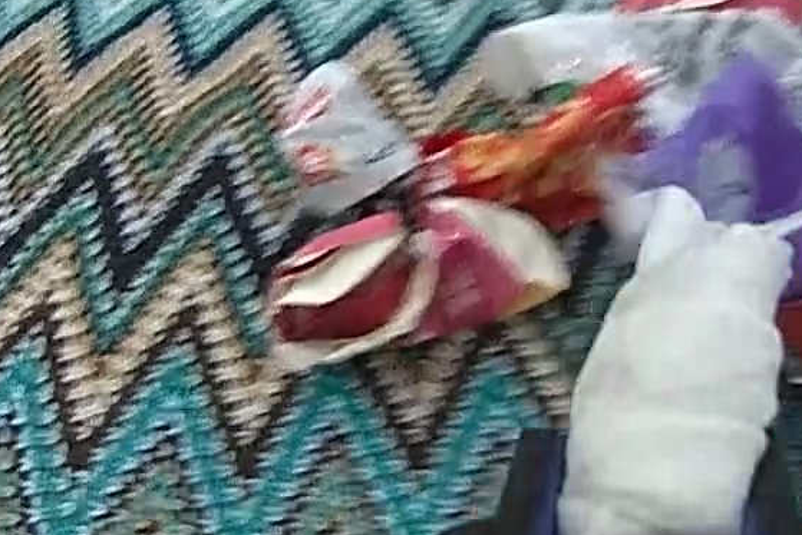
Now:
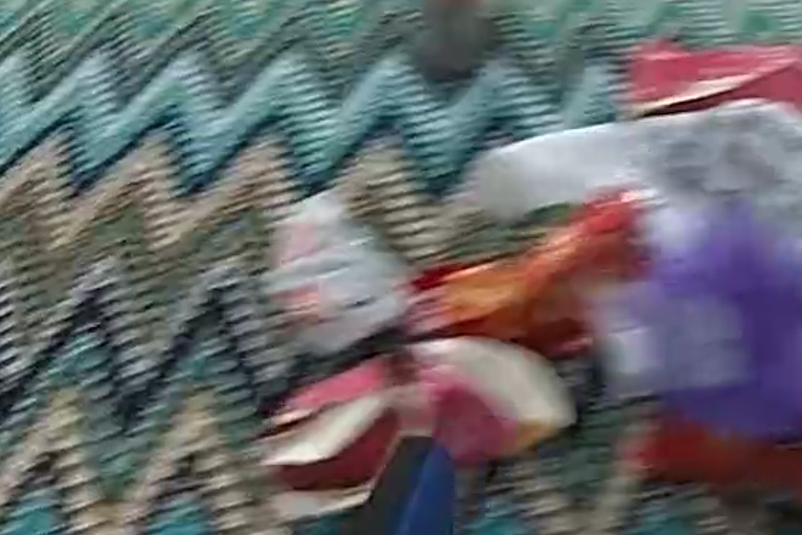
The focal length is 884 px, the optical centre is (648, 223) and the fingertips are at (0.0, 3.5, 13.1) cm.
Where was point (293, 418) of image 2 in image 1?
[300, 262]
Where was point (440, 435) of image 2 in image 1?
[443, 286]
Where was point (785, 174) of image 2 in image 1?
[778, 74]
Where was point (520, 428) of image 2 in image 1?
[521, 288]
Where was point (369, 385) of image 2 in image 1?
[377, 231]
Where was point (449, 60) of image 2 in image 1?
out of view
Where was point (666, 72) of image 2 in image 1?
out of view
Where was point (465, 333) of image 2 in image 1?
[470, 194]
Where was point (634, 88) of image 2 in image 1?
[625, 0]
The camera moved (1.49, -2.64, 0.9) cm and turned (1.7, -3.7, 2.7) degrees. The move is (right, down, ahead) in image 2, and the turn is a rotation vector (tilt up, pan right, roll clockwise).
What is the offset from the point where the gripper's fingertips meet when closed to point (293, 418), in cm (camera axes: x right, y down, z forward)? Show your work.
Match in image 1: (300, 262)
Lens distortion: too large to triangulate
Estimated depth ≈ 18.7 cm
Right of the camera ≈ -8.1 cm
Down from the camera ≈ 4.4 cm
From the fingertips = (right, down, depth) - fingertips = (-8.1, 4.4, 18.7) - (0.0, 3.5, 13.1) = (-8.1, 0.9, 5.6) cm
Between the fingers? no
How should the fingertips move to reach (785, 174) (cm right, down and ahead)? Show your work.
Match in image 1: (778, 74)
Lens distortion: small
Corrected for the turn = (778, 74) rotated by (-1.7, 3.7, -2.7) degrees = (830, 92)
Shift in y = 92 - 174 = -82 px
Pixels from centre = 92 - 223 = -131 px
Depth = (focal length × move down - pixels from centre × move ahead) / shift = (884 × (-2.64) - (-131) × 0.9) / (-82) = (-2333.76 - (-117.9)) / (-82) = -2215.86 / (-82) = 27.0 cm
Right of the camera = (x - centre x) × depth / focal length = (785 - 648) × 27.0 / 884 = 4.2 cm
Down from the camera = (y - centre y) × depth / focal length = (174 - 223) × 27.0 / 884 = -1.5 cm
From the fingertips = (right, down, depth) - fingertips = (4.2, -1.5, 27.0) - (0.0, 3.5, 13.1) = (4.2, -5.0, 13.9) cm
Between the fingers? no
